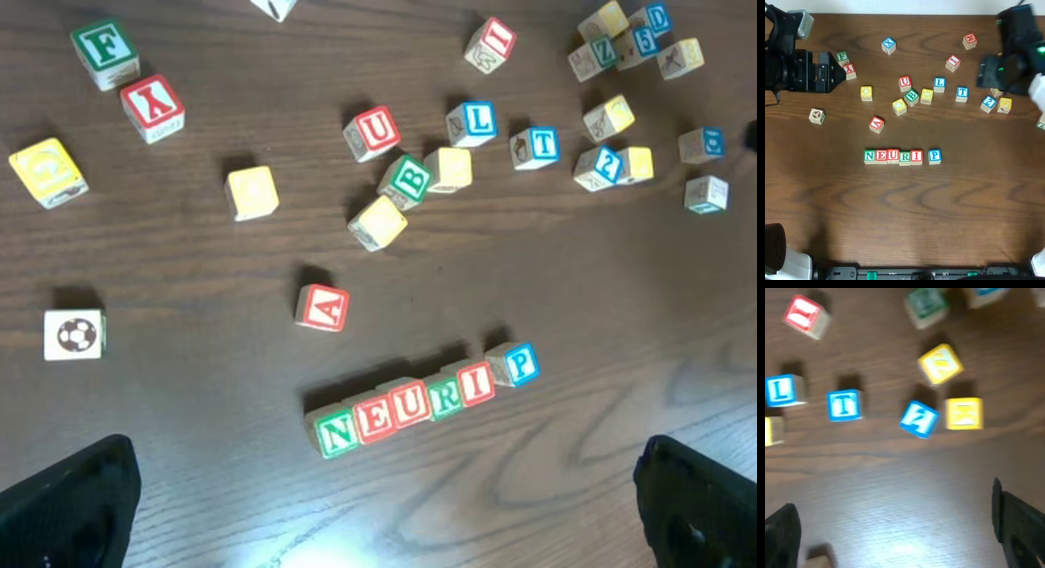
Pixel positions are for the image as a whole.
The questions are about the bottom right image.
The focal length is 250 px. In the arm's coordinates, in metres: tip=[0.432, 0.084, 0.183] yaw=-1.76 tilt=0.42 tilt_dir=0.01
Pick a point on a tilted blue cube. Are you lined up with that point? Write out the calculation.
Tilted blue cube: pixel (917, 417)
Going straight down, the gripper lands at: (905, 455)
Gap right in the image ≈ 0.012 m
Gap up in the image ≈ 0.041 m
Image right, in the arm's axes = (cos(yaw), sin(yaw)) = (cos(-1.76), sin(-1.76)) = (-0.188, -0.982)
Image up, in the arm's axes = (-sin(yaw), cos(yaw)) = (0.982, -0.188)
Move = gap right × image right + gap up × image up = 0.012 × (-0.188, -0.982) + 0.041 × (0.982, -0.188) = (0.038, -0.019) m
New position = tip + move = (0.432, 0.084) + (0.038, -0.019) = (0.470, 0.065) m
Distance to move = √(0.038² + (-0.019)²) = 0.042 m
Lined up (within 0.02 m)? 0.042 ≥ 0.02, so no
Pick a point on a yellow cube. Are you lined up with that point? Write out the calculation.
Yellow cube: pixel (964, 413)
Going straight down, the gripper lands at: (905, 455)
Gap right in the image ≈ 0.057 m
Gap up in the image ≈ 0.046 m
Image right, in the arm's axes = (cos(yaw), sin(yaw)) = (cos(-1.76), sin(-1.76)) = (-0.188, -0.982)
Image up, in the arm's axes = (-sin(yaw), cos(yaw)) = (0.982, -0.188)
Move = gap right × image right + gap up × image up = 0.057 × (-0.188, -0.982) + 0.046 × (0.982, -0.188) = (0.034, -0.065) m
New position = tip + move = (0.432, 0.084) + (0.034, -0.065) = (0.466, 0.019) m
Distance to move = √(0.034² + (-0.065)²) = 0.073 m
Lined up (within 0.02 m)? 0.073 ≥ 0.02, so no
